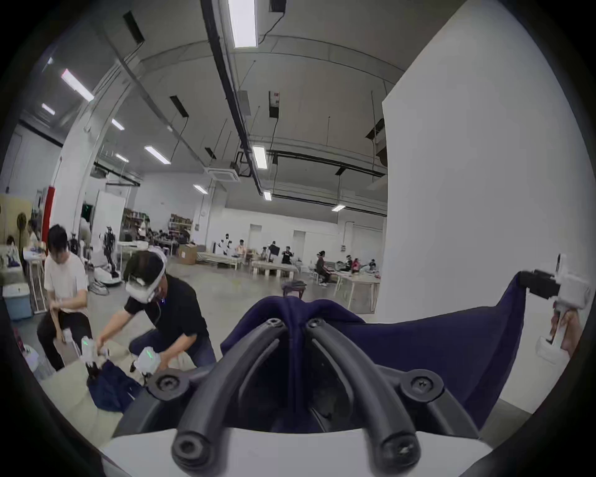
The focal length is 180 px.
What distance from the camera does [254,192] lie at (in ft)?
28.943

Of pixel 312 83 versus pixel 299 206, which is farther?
pixel 299 206

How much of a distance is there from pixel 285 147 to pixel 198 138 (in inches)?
152.30

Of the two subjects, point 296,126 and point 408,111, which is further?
point 296,126

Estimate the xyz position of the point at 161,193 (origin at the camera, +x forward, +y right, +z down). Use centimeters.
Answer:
(811.1, -801.0, -270.4)

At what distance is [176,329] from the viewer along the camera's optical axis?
34.81 inches

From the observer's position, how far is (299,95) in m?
3.788

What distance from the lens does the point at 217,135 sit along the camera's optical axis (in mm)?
5852

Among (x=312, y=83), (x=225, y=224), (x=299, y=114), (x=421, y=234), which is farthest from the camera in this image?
(x=225, y=224)

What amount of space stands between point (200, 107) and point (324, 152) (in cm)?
490.1

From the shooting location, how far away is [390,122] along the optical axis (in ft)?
4.452

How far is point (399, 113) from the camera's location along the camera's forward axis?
1197mm

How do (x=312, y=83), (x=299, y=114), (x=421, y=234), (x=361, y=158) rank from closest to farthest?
1. (x=421, y=234)
2. (x=312, y=83)
3. (x=299, y=114)
4. (x=361, y=158)

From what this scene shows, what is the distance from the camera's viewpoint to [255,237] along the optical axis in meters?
8.689

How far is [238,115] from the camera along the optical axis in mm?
2784

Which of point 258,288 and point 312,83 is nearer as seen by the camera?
point 312,83

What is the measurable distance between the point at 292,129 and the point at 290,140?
2.163 ft

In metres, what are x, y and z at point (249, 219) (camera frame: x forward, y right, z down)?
(8.689, -2.458, -0.984)

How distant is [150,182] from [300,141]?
9310mm

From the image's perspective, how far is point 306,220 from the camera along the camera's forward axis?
905.5 centimetres

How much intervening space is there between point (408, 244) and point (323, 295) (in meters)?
4.443

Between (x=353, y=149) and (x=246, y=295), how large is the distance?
6.150m

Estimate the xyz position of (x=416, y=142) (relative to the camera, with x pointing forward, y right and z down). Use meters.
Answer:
(1.017, 0.902, -0.738)
